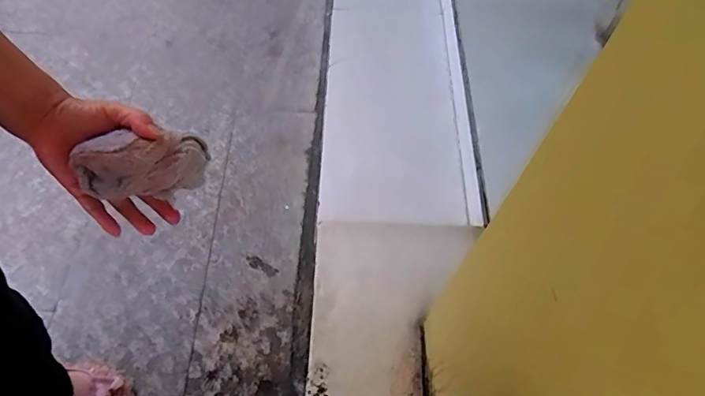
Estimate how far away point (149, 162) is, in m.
0.45
